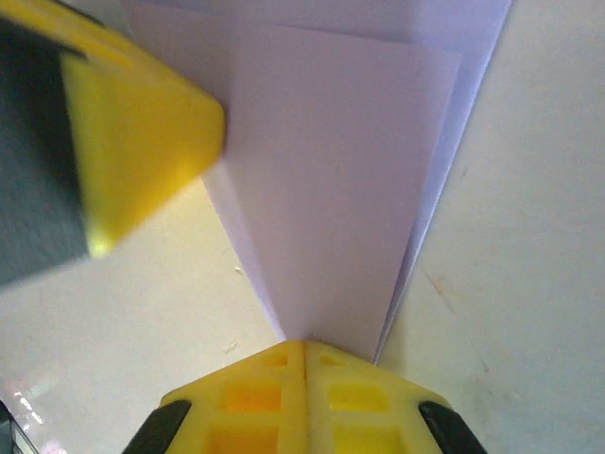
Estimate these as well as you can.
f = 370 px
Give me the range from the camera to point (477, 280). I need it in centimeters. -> Its depth is about 6.8 centimeters.
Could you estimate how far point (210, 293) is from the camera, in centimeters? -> Depth: 11.1 centimeters.
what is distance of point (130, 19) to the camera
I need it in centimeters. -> Around 10.1 centimeters.
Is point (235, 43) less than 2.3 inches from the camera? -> no
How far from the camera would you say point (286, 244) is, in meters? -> 0.090 meters from the camera.
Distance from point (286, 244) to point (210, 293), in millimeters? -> About 35 millimeters.
